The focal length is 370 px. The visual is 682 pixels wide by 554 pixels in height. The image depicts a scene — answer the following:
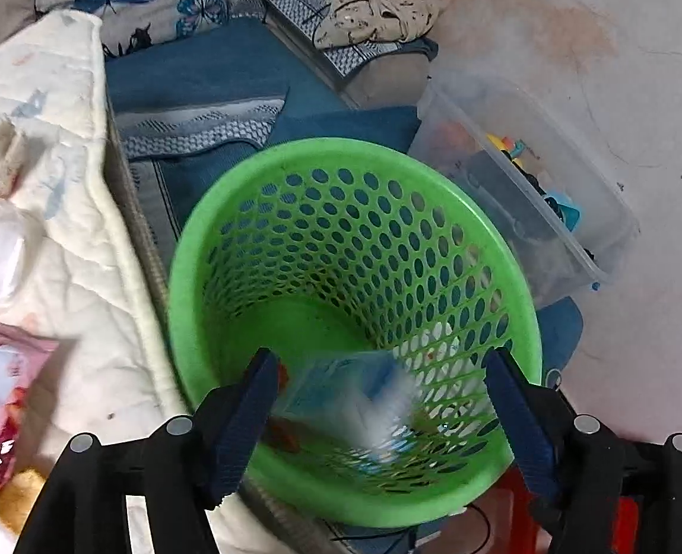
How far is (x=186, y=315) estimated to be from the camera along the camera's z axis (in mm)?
174

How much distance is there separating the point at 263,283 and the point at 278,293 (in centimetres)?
4.2

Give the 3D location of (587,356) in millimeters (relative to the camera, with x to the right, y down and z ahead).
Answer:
(643, 221, 793)

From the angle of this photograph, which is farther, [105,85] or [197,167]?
[197,167]

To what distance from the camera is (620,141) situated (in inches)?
21.58

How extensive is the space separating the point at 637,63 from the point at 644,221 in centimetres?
33.7

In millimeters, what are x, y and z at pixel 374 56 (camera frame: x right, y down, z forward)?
(65, -494, 714)

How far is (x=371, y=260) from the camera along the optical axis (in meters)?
0.39

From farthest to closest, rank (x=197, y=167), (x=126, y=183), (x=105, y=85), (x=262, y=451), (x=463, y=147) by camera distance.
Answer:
(x=197, y=167) → (x=463, y=147) → (x=105, y=85) → (x=126, y=183) → (x=262, y=451)

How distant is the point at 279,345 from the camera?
43.1 cm

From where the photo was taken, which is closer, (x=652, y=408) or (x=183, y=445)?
(x=183, y=445)

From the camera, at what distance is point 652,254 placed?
575mm

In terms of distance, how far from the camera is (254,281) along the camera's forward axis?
14.71 inches

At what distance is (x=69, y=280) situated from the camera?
0.17 metres

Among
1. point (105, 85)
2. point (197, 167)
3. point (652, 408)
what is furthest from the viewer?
point (652, 408)

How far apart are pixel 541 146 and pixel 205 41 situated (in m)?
0.93

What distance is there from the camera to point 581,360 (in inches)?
31.88

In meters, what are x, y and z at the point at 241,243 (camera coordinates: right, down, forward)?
(-0.080, -0.026, 0.284)

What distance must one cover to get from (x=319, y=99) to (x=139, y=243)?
73.9cm

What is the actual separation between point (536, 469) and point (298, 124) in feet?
2.55

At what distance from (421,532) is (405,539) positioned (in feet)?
0.09

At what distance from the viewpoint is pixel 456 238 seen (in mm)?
318

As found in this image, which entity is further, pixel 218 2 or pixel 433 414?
pixel 218 2
